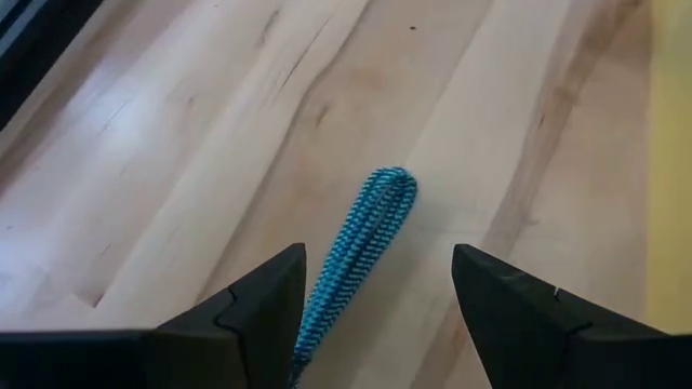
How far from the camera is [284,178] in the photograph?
0.162m

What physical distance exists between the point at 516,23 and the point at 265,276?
0.570ft

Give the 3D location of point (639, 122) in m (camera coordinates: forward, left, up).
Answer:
(0.157, -0.132, 0.034)

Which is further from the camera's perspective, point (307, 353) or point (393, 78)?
point (393, 78)

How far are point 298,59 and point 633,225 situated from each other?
17.0 cm

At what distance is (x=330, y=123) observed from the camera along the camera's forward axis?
16.7cm

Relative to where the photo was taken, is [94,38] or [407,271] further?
[94,38]

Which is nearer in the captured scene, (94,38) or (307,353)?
(307,353)

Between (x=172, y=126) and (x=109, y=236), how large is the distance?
0.059 m

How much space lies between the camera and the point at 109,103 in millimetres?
178

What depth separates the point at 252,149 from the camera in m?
0.166

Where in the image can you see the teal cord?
(357, 247)

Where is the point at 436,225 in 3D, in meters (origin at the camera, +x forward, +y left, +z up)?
(0.152, -0.038, -0.012)

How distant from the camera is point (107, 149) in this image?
6.74 inches

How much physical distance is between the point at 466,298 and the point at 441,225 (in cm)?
6.0

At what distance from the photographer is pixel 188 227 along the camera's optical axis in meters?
0.159

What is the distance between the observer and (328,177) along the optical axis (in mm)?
161

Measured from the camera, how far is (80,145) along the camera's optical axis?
173 millimetres
